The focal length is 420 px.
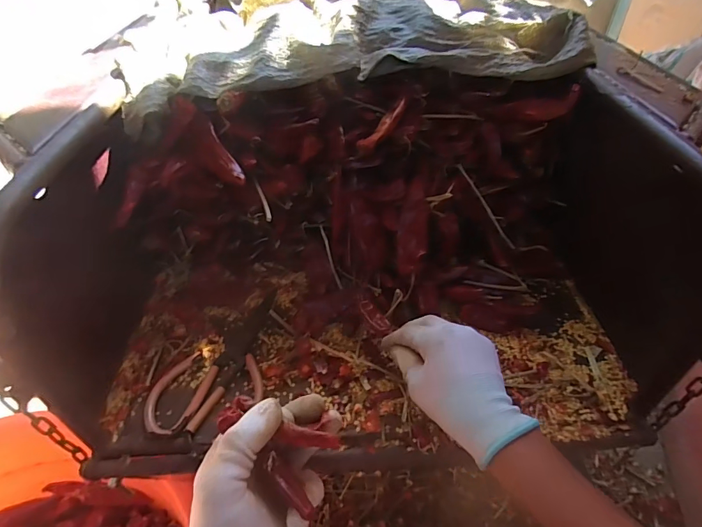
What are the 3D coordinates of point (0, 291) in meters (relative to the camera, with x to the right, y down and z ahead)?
(-0.233, 0.019, 0.290)

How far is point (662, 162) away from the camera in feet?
1.148

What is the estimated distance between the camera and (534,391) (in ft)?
1.336

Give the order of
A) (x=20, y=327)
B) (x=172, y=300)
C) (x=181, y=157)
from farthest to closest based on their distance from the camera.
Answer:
(x=172, y=300) > (x=181, y=157) > (x=20, y=327)

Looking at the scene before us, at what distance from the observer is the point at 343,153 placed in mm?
463

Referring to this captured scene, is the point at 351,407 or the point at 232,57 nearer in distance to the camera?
the point at 351,407

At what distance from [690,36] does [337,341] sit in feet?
4.808

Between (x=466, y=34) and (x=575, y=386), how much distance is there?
0.406 m

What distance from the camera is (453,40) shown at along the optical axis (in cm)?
47.7

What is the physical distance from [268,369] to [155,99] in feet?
0.962

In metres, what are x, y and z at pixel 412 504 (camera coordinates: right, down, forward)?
(0.104, 0.405, 0.696)

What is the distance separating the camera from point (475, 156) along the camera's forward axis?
517 mm

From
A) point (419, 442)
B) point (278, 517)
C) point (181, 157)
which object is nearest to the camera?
point (278, 517)

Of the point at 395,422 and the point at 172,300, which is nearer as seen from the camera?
the point at 395,422

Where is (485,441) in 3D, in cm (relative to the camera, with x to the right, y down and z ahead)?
(10.1, 13.3, 30.7)

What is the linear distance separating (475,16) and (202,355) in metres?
0.534

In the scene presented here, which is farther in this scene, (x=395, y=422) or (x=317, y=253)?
(x=317, y=253)

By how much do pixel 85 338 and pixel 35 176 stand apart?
0.493ft

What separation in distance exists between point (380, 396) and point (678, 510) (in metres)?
0.688

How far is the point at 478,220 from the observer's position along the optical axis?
20.40 inches

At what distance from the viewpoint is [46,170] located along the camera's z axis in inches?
13.31

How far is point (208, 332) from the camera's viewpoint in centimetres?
48.4

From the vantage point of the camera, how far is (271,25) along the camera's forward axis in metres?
0.483
